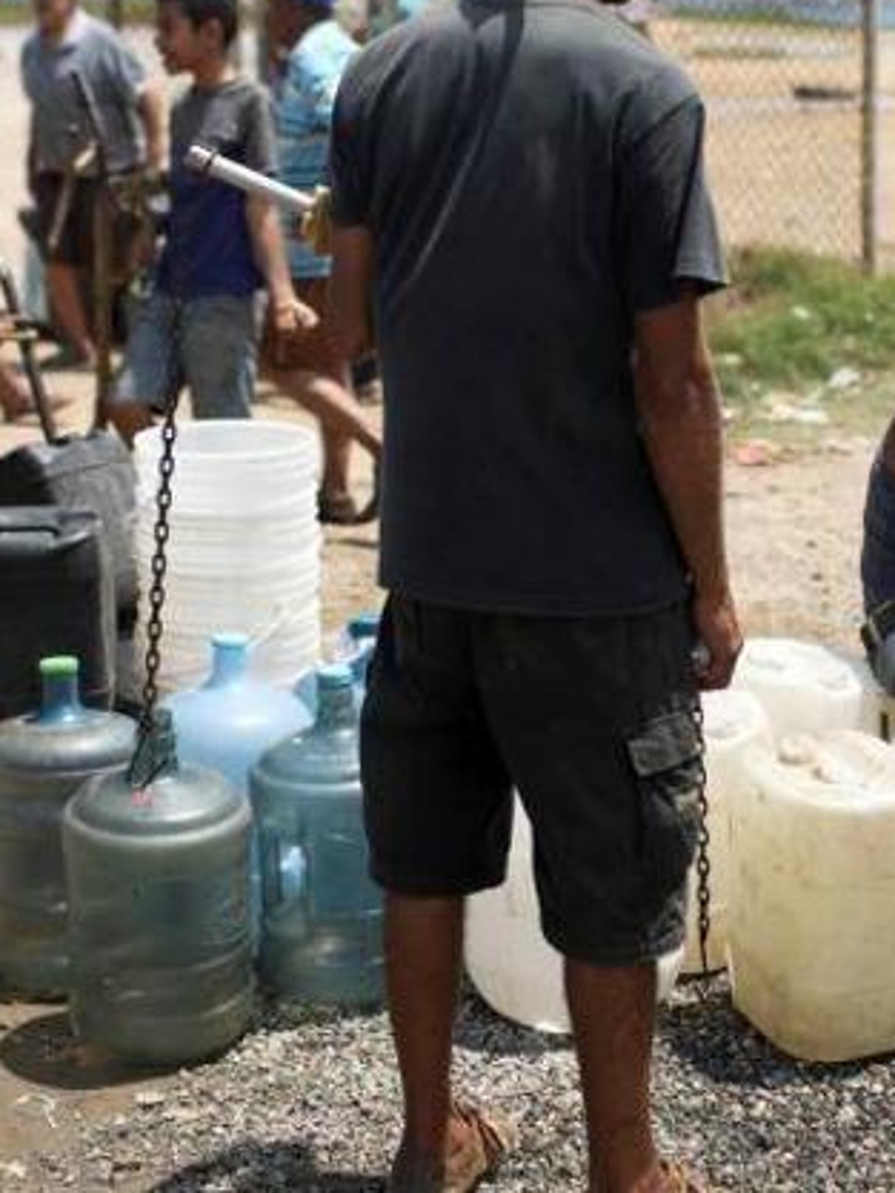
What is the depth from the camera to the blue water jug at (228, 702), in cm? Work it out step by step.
Opposite edges: (262, 677), (182, 764)
Physical size across the view ~ 24.2 cm
Size in pixels = sqrt((262 - 182)**2 + (764 - 677)**2) = 118 px
Focal length ~ 2200 px
Distance from the camera = focal length * physical size / size in pixels = 2200 * 24.2 / 118 = 451.2 cm
